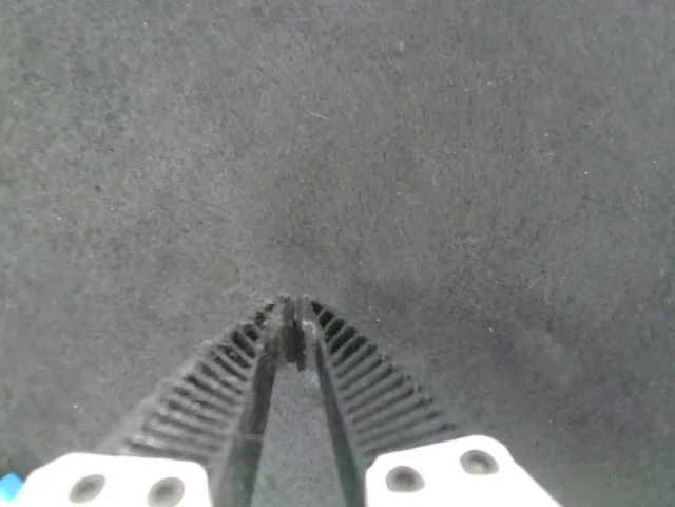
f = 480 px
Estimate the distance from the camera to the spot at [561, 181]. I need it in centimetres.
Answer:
Depth: 13.9 cm.
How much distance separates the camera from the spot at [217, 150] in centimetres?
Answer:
I'd estimate 13.9 cm.
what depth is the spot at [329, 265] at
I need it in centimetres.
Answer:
Depth: 14.1 cm.
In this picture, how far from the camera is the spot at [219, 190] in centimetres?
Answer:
Around 14.0 cm.
